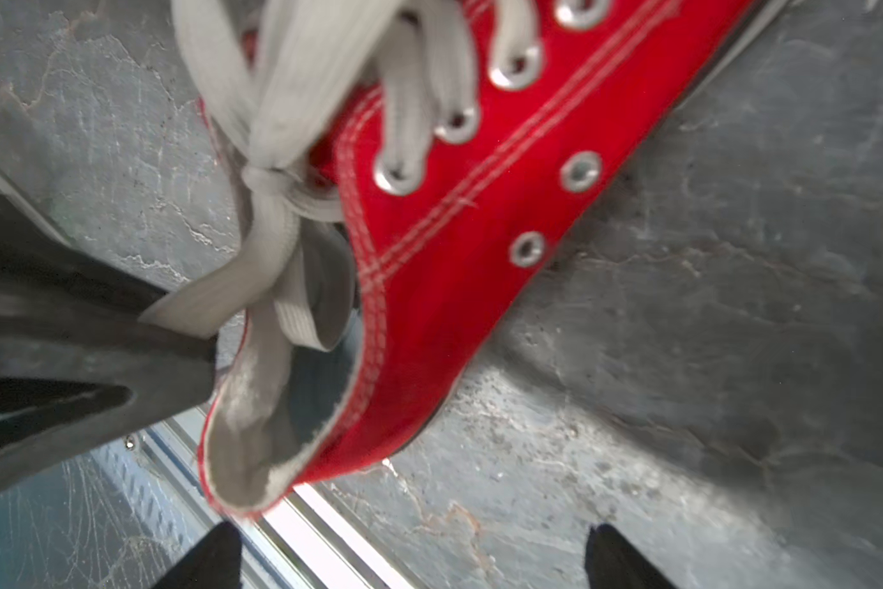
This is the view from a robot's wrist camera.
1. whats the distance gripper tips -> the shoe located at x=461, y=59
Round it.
about 9 cm
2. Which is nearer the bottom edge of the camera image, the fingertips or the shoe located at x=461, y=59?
the fingertips
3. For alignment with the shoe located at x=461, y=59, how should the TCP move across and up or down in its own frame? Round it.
right: 1 cm / up: 9 cm
